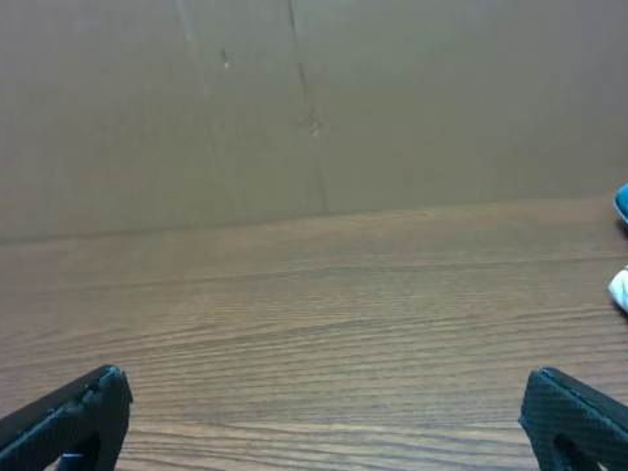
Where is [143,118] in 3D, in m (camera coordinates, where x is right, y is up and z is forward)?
(-0.248, 0.171, 0.623)

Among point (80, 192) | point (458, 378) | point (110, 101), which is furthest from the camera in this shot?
point (80, 192)

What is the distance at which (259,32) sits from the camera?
54.1 cm

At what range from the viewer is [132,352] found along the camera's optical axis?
0.425 metres

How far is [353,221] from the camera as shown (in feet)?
2.002

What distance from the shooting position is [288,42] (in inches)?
21.33

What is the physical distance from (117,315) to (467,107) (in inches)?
19.70

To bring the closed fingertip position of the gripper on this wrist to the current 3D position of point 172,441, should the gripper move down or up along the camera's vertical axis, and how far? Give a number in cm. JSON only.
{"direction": "down", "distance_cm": 11.9}

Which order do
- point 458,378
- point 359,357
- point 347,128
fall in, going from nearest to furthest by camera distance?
point 458,378 < point 359,357 < point 347,128

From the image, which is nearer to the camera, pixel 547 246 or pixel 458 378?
pixel 458 378

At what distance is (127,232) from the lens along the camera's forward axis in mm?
727

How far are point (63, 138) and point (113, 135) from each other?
8.6 cm

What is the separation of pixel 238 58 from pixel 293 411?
0.446m

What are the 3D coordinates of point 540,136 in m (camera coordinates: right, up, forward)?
(0.299, 0.130, 0.545)

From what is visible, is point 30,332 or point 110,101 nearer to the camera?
point 30,332

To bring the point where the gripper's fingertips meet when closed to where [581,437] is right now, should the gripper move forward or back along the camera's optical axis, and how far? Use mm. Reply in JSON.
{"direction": "back", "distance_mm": 21}

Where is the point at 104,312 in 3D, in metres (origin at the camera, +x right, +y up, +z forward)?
(-0.247, -0.090, 0.506)

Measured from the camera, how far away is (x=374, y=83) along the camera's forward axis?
54.8 cm

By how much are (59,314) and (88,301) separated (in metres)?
0.034

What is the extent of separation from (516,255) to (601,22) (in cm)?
29.2

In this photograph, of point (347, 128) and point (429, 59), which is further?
point (347, 128)

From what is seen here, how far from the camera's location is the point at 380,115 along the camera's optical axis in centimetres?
56.7

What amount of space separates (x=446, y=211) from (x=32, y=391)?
1.700 feet

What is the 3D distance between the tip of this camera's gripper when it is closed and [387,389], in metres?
0.251

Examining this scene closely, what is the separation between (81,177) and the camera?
2.264 ft

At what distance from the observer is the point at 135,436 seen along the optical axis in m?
0.328

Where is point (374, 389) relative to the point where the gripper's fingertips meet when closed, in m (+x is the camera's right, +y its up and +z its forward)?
(0.045, -0.084, 0.232)
